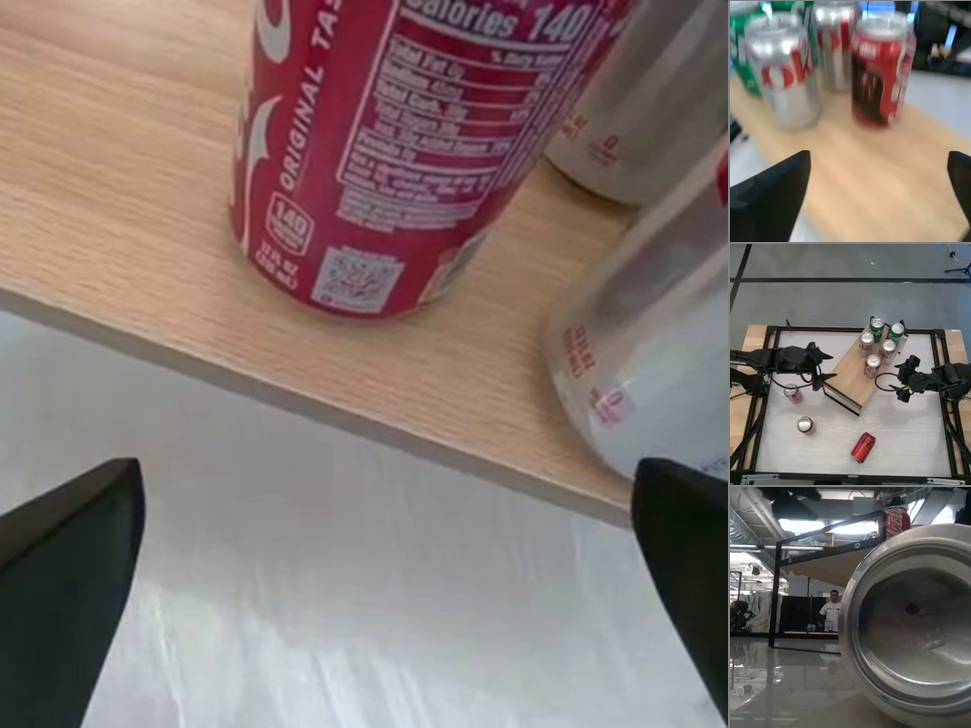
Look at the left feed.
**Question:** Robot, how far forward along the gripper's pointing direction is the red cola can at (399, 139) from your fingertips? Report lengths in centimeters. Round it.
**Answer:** About 4 centimeters

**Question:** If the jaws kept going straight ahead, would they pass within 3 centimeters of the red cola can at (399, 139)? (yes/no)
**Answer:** No

